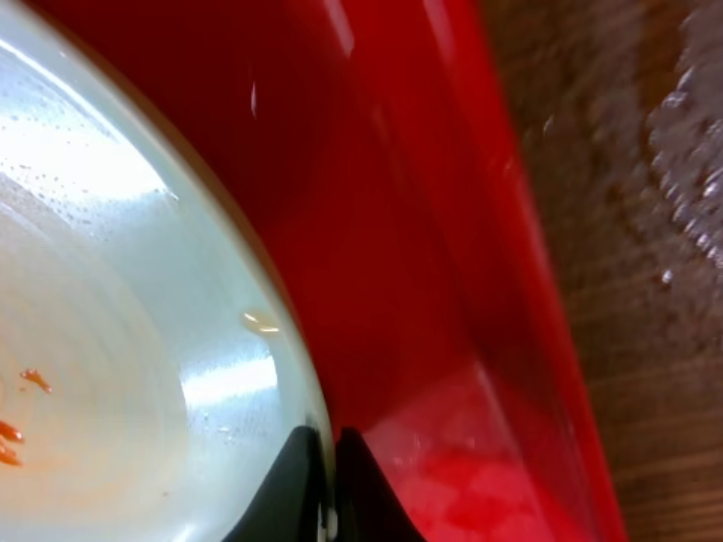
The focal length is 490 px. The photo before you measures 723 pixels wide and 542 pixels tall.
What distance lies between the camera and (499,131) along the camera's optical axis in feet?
0.23

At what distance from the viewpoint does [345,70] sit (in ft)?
0.22

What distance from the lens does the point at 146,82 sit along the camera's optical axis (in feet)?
0.23

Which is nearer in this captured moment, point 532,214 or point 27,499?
point 532,214

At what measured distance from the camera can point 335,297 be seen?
8.6cm

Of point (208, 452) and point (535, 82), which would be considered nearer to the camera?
point (535, 82)

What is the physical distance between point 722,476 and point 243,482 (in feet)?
0.32

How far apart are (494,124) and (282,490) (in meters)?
0.06

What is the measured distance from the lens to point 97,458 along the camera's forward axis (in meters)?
0.11

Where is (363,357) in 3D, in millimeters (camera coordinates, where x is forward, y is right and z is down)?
(92, 0, 16)

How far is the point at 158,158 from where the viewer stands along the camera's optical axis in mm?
74

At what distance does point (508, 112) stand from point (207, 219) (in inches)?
1.91

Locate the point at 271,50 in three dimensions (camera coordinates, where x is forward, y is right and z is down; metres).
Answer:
(0.067, -0.013, -0.031)

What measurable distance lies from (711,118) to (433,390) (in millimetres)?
60

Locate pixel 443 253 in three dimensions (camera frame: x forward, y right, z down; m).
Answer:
(0.080, 0.013, -0.003)

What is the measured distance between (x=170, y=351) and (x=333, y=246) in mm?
39

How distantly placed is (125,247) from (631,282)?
8.4 cm

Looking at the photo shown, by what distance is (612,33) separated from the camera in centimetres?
6.4

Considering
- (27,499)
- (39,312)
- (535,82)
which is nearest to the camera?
(535,82)

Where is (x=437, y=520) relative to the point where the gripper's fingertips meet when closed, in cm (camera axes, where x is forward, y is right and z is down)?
(1.7, 2.4, 2.2)

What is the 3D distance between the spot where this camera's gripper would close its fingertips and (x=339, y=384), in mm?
13

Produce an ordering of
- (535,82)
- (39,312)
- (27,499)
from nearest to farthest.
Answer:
(535,82), (39,312), (27,499)

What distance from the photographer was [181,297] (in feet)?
0.28

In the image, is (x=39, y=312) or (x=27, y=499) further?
(x=27, y=499)

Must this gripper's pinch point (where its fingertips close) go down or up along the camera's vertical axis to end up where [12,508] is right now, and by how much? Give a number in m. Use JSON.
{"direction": "down", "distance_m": 0.029}

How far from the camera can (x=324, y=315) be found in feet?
0.29

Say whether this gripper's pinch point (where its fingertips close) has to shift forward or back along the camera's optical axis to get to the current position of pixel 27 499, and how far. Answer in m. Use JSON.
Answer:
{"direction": "forward", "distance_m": 0.026}
